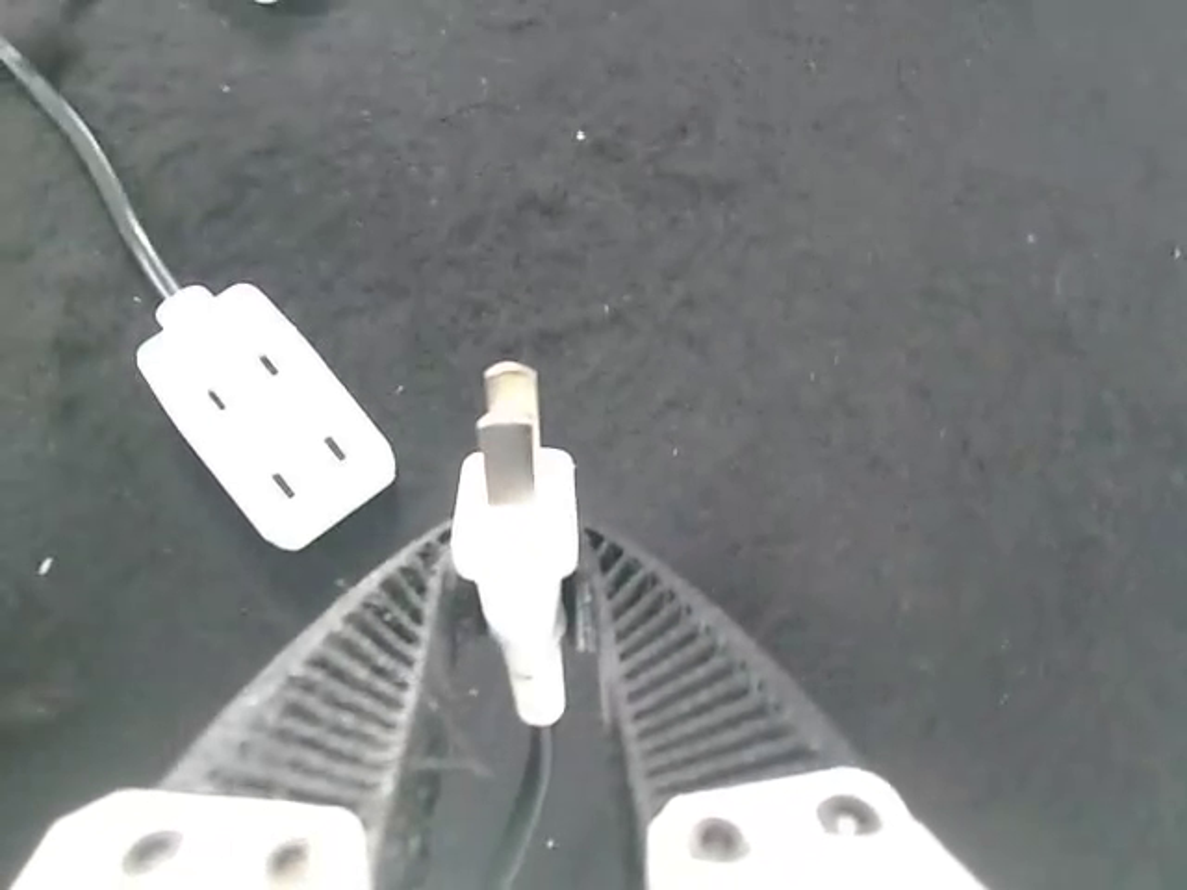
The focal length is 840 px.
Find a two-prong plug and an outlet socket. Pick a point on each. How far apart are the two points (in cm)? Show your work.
Two-prong plug: pixel (516, 505), depth: about 11.4 cm
Outlet socket: pixel (268, 434), depth: about 17.0 cm
Offset in the image plane: about 5.5 cm
Depth offset = 17.0 - 11.4 = 5.6 cm
Straight-line distance = sqrt(offset in the image plane^2 + depth offset^2) = sqrt(5.5^2 + 5.6^2) = 7.8 cm
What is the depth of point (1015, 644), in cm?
19.5
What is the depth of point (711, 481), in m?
0.194
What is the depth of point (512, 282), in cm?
19.9
